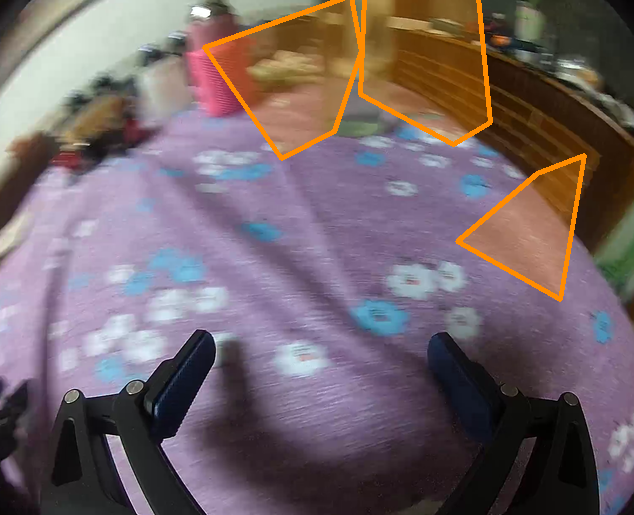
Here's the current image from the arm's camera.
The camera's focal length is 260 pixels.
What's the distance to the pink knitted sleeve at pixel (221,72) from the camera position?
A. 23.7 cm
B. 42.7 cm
A. 23.7 cm
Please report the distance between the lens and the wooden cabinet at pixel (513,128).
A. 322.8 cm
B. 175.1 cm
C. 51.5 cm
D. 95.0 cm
C. 51.5 cm
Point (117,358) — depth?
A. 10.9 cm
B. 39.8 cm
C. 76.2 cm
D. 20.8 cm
A. 10.9 cm
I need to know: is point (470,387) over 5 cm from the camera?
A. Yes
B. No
A. Yes
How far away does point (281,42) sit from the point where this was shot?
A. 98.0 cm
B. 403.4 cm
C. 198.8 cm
A. 98.0 cm
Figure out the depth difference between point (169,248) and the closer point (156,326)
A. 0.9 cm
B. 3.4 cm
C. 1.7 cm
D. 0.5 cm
B. 3.4 cm
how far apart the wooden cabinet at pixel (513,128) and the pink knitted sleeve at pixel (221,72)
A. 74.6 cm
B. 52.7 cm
A. 74.6 cm
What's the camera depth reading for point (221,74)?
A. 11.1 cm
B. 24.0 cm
B. 24.0 cm
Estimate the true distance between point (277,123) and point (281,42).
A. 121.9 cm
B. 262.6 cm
A. 121.9 cm
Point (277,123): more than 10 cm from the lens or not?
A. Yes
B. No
A. Yes
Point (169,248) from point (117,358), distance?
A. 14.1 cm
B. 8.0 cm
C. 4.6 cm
B. 8.0 cm
